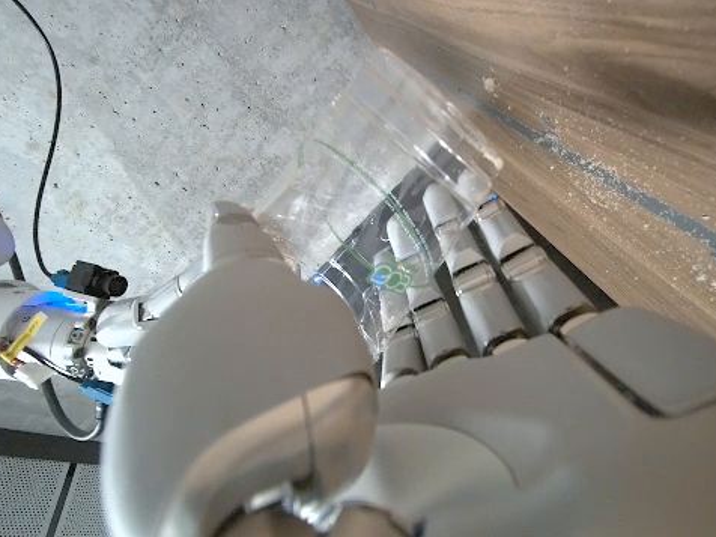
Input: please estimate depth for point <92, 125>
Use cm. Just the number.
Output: 79
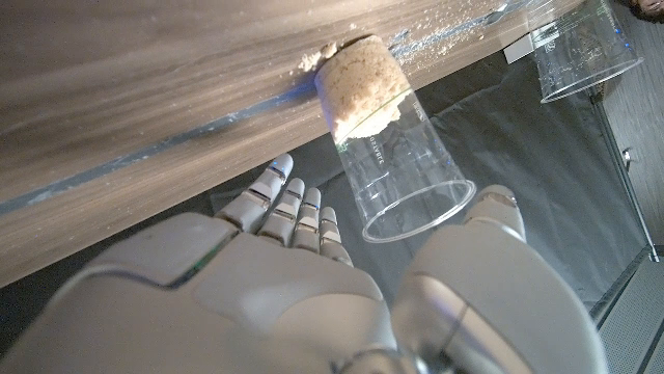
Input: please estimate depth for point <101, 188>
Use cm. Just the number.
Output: 17
